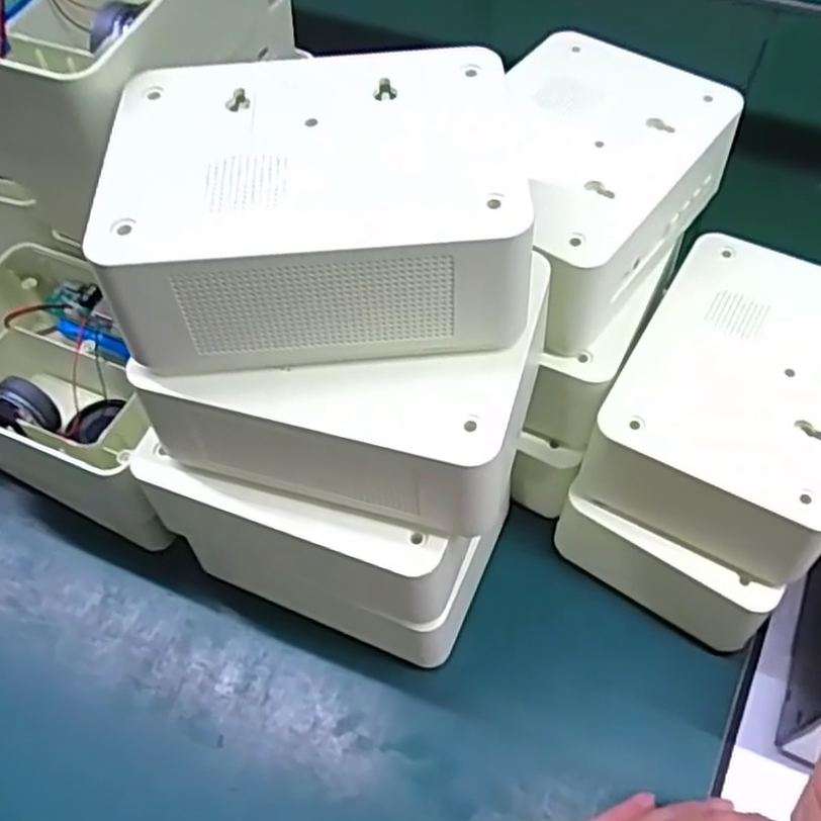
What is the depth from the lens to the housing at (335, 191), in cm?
27.8
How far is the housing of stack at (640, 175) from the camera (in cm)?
36.2
